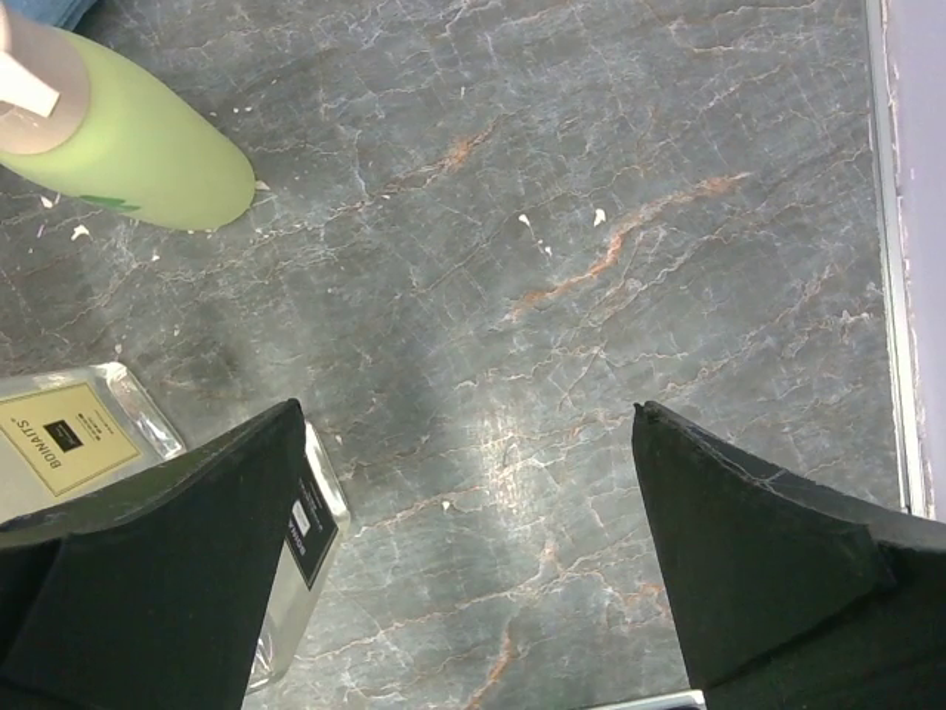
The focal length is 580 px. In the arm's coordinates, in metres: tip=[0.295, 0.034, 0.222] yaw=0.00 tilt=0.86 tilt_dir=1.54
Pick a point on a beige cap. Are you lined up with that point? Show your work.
Beige cap: at (45, 80)
Spot straight below the gripper: (453, 375)
Offset right in the image ≈ -0.133 m
Offset up in the image ≈ 0.103 m
Image right, in the arm's axes = (cos(yaw), sin(yaw)) = (cos(0.00), sin(0.00)) = (1.000, 0.000)
Image up, in the arm's axes = (-sin(yaw), cos(yaw)) = (0.000, 1.000)
Move = offset right × image right + offset up × image up = -0.133 × (1.000, 0.000) + 0.103 × (0.000, 1.000) = (-0.133, 0.103) m
New position = tip + move = (0.295, 0.034) + (-0.133, 0.103) = (0.162, 0.137) m
Length of the move = √((-0.133)² + 0.103²) = 0.168 m
Lined up (within 0.02 m)? 0.168 ≥ 0.02, so no
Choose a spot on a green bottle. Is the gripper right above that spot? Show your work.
Green bottle: at (93, 129)
Spot straight below the gripper: (453, 375)
Offset right in the image ≈ -0.134 m
Offset up in the image ≈ 0.098 m
Image right, in the arm's axes = (cos(yaw), sin(yaw)) = (cos(0.00), sin(0.00)) = (1.000, 0.000)
Image up, in the arm's axes = (-sin(yaw), cos(yaw)) = (0.000, 1.000)
Move = offset right × image right + offset up × image up = -0.134 × (1.000, 0.000) + 0.098 × (0.000, 1.000) = (-0.134, 0.098) m
New position = tip + move = (0.295, 0.034) + (-0.134, 0.098) = (0.161, 0.132) m
Length of the move = √((-0.134)² + 0.098²) = 0.166 m
Lined up (within 0.02 m)? 0.166 ≥ 0.02, so no
